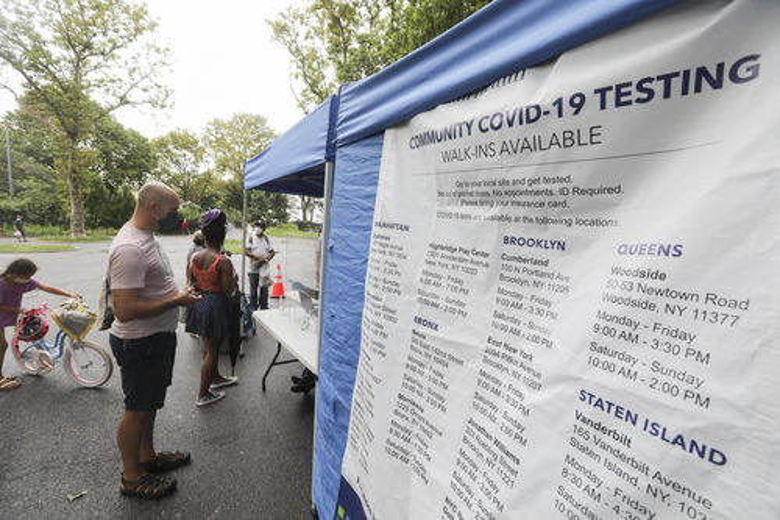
The distance from the camera to the person standing under tent at pixel (145, 339) is 2.16 meters.
The estimated depth of the man's sandal at pixel (148, 486) from the camera is 2.34 meters.
Measured from the camera, the farther of the handbag at pixel (105, 305) and the blue tarp panel at pixel (343, 311) is the handbag.
Of the surface at (738, 100) and the blue tent frame pole at pixel (322, 305), nearest the camera position is the surface at (738, 100).
Looking through the camera, the surface at (677, 128) is about 0.93 meters away.
The depth gap between the surface at (521, 349) and the farther surface at (152, 331) is 1.04 meters.
Measured point to point, the person standing under tent at pixel (145, 339) and the blue tent frame pole at pixel (322, 305) are 0.96 meters apart.
